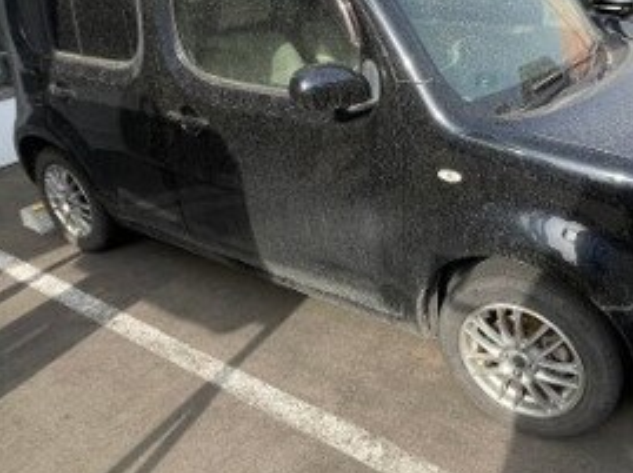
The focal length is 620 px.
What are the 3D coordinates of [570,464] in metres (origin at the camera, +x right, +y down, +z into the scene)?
(0.96, 0.85, 2.25)

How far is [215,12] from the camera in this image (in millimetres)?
2721

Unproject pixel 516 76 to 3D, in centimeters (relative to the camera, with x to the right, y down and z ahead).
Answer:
(79, -63, 229)

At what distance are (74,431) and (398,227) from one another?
162 cm

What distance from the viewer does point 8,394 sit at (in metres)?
3.21

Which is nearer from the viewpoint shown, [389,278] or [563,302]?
[563,302]

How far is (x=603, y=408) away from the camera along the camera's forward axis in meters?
2.17

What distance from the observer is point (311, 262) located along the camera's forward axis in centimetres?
281

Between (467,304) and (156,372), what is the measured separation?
1568 millimetres

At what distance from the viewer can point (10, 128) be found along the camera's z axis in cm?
598

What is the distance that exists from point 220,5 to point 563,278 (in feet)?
5.94

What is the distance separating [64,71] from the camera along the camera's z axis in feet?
11.6

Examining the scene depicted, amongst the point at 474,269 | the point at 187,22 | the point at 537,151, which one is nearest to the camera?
the point at 537,151

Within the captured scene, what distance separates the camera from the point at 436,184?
2195 mm

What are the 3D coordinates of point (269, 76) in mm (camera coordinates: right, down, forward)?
(-171, -670, 2601)

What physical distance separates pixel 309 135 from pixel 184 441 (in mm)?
1337

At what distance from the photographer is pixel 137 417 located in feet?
9.55

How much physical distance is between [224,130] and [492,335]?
4.70 feet

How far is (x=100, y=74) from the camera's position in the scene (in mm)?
3299

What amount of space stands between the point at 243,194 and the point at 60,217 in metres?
1.97

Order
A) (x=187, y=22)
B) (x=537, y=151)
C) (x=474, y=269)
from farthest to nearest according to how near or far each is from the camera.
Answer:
(x=187, y=22) → (x=474, y=269) → (x=537, y=151)

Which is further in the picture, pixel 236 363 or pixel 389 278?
pixel 236 363
